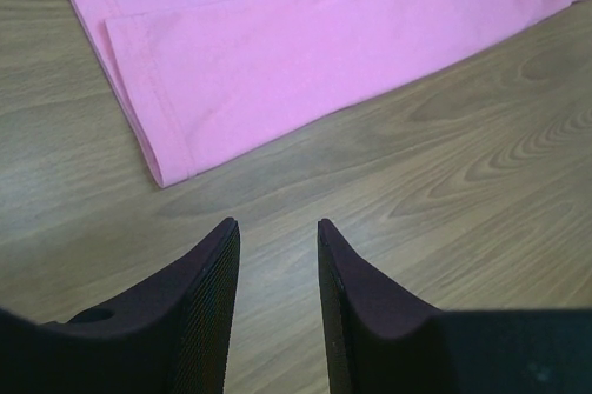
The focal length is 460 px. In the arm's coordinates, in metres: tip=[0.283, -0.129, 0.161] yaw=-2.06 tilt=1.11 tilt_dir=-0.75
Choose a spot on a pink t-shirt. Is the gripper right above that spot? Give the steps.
Pink t-shirt: at (248, 11)
Going straight down, the gripper lands at: (173, 232)
Error right in the image ≈ 0.046 m
Error up in the image ≈ 0.155 m
Image right, in the arm's axes = (cos(yaw), sin(yaw)) = (cos(-2.06), sin(-2.06)) = (-0.470, -0.883)
Image up, in the arm's axes = (-sin(yaw), cos(yaw)) = (0.883, -0.470)
Move = error right × image right + error up × image up = 0.046 × (-0.470, -0.883) + 0.155 × (0.883, -0.470) = (0.115, -0.113) m
New position = tip + move = (0.283, -0.129) + (0.115, -0.113) = (0.398, -0.242) m
Distance to move = √(0.115² + (-0.113)²) = 0.161 m
Lined up (within 0.02 m)? 0.161 ≥ 0.02, so no
